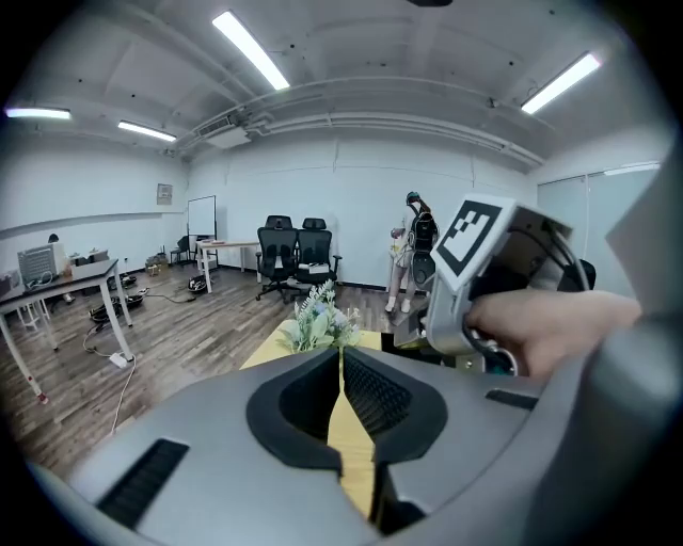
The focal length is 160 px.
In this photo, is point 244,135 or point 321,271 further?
point 244,135

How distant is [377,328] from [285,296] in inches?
47.95

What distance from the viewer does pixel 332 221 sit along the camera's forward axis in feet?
8.380

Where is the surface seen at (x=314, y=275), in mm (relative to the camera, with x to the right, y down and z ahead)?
(-295, 67, 1818)

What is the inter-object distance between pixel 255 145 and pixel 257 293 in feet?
9.398

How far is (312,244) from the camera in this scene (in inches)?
81.79

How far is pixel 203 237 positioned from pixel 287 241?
2767 mm

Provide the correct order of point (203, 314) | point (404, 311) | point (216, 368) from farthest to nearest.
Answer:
point (404, 311), point (203, 314), point (216, 368)

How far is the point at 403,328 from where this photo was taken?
0.158 m

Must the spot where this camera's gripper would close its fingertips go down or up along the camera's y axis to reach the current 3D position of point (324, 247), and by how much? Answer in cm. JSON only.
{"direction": "up", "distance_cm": 34.2}

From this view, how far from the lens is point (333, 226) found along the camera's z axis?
2570 mm

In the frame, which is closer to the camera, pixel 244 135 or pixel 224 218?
pixel 244 135

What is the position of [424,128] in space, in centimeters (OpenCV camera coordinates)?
(116.5, -196.8, 166.7)

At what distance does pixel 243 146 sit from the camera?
100.24 inches

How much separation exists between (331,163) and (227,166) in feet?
7.607

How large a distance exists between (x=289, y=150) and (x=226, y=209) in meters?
1.780

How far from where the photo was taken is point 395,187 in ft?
7.473

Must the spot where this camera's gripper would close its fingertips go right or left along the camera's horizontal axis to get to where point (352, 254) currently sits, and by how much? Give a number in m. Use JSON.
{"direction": "right", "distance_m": 0.193}

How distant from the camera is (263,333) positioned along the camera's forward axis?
1329 millimetres

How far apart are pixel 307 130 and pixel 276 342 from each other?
3.313 metres

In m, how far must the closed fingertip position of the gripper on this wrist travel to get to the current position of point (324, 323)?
0.187

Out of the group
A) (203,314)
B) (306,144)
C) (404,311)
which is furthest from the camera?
(306,144)

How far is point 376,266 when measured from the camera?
8.474ft

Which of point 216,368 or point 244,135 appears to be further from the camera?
point 244,135

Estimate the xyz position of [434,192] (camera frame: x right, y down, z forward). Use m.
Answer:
(1.479, -1.213, 2.183)

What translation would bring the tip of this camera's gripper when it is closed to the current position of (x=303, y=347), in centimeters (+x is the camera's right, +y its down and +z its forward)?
(-7.6, 9.1, 17.1)

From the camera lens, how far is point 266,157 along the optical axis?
252.4 cm
